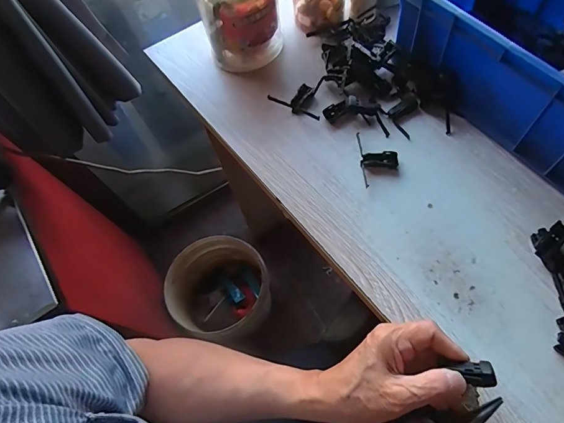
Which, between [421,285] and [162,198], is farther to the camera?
[162,198]

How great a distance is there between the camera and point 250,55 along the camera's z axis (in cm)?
55.0

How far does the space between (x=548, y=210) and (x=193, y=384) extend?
45.0cm

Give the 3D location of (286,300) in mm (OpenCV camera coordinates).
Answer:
(18, 286, 1162)

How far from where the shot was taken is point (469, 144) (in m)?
0.465

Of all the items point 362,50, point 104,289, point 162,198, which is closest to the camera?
point 362,50

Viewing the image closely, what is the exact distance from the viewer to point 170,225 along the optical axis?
1.297 meters

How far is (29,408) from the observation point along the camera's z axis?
241mm

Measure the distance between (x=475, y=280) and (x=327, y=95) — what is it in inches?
12.92

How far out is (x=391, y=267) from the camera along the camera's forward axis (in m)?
0.404

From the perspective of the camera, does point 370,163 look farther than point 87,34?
No

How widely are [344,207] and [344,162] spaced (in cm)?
6.7

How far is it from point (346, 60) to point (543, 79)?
24.9cm

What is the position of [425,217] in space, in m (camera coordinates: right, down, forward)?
(0.178, 0.007, 0.428)

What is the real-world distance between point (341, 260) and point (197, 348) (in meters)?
0.181

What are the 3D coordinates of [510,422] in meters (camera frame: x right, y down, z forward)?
(0.218, 0.201, 0.320)

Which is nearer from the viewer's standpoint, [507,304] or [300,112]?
[507,304]

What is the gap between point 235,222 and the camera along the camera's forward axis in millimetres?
1329

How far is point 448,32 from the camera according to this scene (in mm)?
426

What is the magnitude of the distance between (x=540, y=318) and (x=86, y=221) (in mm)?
920

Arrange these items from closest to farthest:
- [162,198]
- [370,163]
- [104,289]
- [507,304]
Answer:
[507,304], [370,163], [104,289], [162,198]

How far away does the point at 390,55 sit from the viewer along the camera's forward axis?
51.7 cm

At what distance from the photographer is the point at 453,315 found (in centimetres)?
37.2
